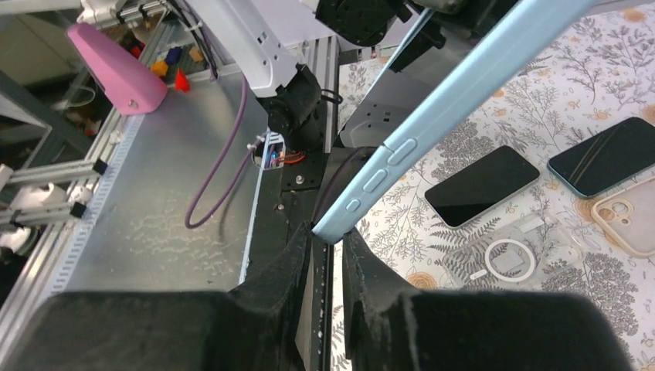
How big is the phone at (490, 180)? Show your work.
Actual span: about 14.5 cm
Edges: (436, 213), (525, 160)
Span in pixels = sqrt((525 - 436)^2 + (213 - 160)^2) = 104 px
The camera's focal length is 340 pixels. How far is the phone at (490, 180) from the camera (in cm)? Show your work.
Depth = focal length * actual span / span in pixels = 340 * 14.5 / 104 = 47.4 cm
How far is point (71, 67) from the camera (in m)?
2.584
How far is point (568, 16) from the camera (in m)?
0.067
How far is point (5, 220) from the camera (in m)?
0.692
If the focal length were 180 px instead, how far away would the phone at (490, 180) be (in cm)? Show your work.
Depth = focal length * actual span / span in pixels = 180 * 14.5 / 104 = 25.1 cm
